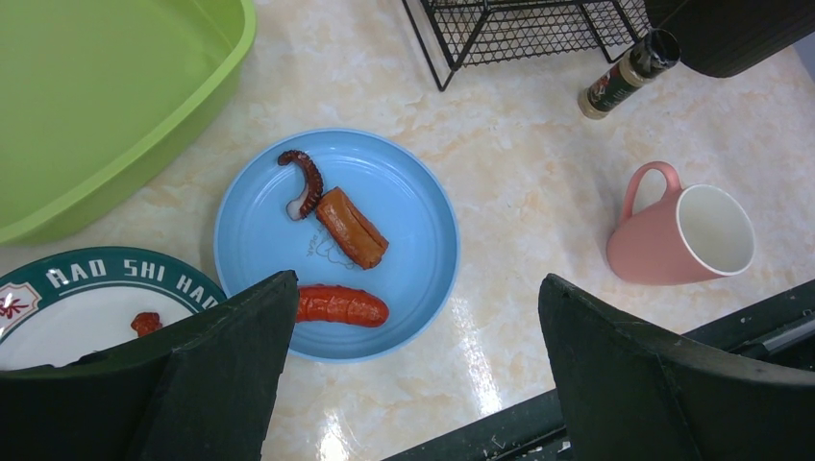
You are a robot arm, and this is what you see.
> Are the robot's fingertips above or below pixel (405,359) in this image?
above
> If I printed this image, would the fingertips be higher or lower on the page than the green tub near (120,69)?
lower
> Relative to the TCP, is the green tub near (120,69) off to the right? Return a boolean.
false
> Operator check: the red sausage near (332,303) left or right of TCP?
left
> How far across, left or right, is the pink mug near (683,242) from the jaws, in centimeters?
21.8 cm to the right
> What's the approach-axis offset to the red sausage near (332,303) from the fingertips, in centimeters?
8.3 cm
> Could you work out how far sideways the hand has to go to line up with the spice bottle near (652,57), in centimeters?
22.6 cm to the right
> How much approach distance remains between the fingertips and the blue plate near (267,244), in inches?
5.2 in
